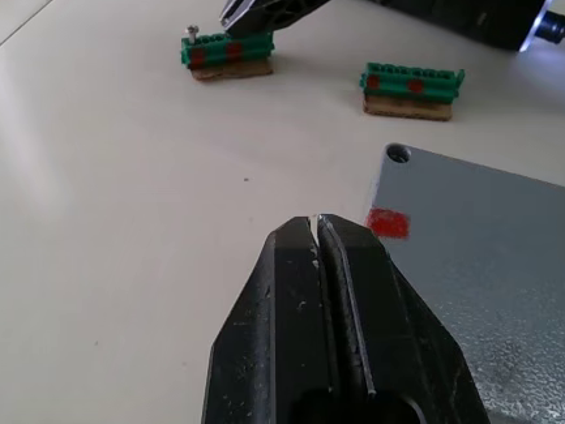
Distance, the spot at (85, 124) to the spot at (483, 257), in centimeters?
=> approximately 18.7 centimeters
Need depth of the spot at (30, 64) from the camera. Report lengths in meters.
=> approximately 0.264 meters
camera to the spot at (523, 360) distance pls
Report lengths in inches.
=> approximately 5.0 inches
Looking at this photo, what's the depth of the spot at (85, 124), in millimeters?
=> approximately 241 millimeters
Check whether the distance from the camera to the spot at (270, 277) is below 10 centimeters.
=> yep
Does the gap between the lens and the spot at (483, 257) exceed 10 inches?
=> nope
